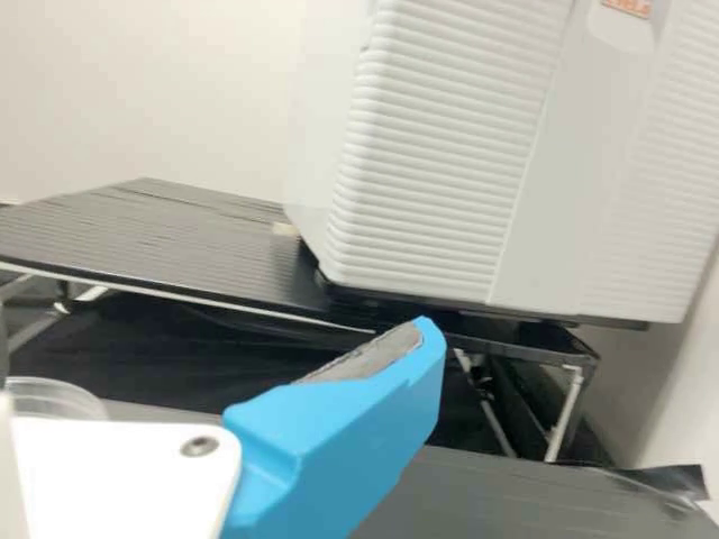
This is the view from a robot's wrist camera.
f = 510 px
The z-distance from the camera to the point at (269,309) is 43.3 cm.
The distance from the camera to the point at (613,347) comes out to 56.9 cm.
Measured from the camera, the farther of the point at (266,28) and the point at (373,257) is the point at (266,28).
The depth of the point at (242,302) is 42.9 cm.
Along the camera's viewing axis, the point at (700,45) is 36.3 cm out.
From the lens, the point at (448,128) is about 34.1 cm away.
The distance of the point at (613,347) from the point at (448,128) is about 36.8 cm.
